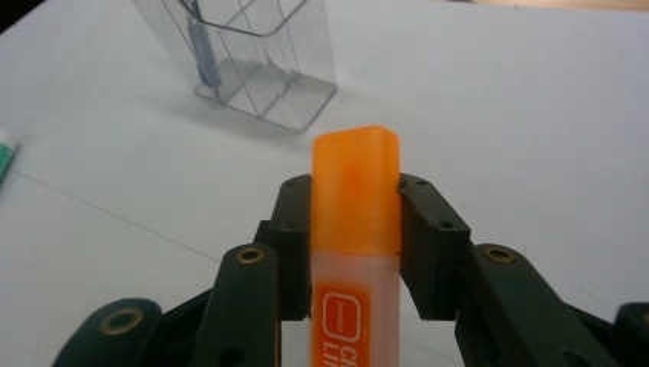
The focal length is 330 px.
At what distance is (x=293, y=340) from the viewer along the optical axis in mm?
180

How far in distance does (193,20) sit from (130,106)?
0.481 feet

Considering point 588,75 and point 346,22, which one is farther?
point 346,22

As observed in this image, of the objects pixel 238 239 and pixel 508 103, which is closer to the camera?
pixel 238 239

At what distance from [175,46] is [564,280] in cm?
29.5

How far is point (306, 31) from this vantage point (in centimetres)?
21.0

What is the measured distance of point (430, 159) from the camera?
0.224 m

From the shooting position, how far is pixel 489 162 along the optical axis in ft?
0.710

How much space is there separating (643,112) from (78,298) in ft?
1.274

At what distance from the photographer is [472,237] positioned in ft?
0.629

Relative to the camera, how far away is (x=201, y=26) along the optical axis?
20.8cm

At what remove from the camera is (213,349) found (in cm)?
4.9

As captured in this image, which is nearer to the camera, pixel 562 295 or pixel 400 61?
pixel 562 295

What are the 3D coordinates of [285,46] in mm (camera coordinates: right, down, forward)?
(-23, -84, 201)

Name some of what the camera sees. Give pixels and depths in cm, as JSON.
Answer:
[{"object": "orange highlighter", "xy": [355, 207], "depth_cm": 9.2}]

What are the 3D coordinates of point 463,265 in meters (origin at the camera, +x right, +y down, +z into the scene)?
(0.031, 0.018, 0.074)

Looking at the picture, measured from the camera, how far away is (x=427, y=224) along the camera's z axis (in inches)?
3.00

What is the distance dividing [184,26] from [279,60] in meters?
0.072
